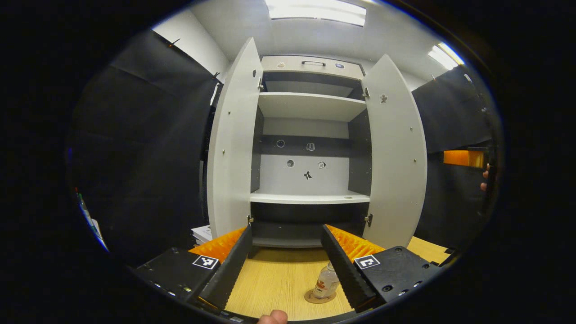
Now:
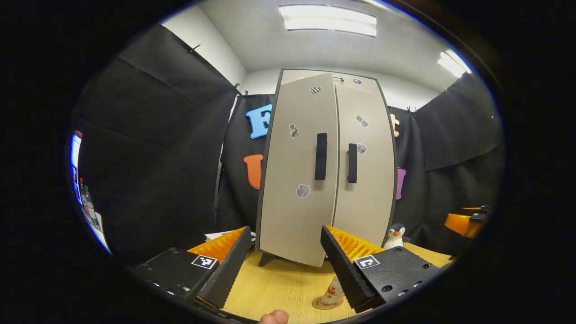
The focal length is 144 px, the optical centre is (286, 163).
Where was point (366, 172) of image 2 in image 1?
moved
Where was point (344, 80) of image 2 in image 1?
[326, 65]
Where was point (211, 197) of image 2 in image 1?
[196, 190]
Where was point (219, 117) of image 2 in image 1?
[199, 108]
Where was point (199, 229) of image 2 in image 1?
[186, 223]
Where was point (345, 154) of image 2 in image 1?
moved
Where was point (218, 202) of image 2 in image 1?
[203, 194]
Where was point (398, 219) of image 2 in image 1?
hidden
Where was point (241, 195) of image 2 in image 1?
hidden
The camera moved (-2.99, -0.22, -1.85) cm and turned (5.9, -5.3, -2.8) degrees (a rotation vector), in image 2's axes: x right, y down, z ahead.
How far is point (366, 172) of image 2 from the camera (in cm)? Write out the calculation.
In image 1: it moved, so can't triangulate
Depth ≈ 40.5 cm
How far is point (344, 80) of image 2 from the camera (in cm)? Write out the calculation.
In image 1: (326, 65)
Lens distortion: too large to triangulate
Depth ≈ 56.5 cm
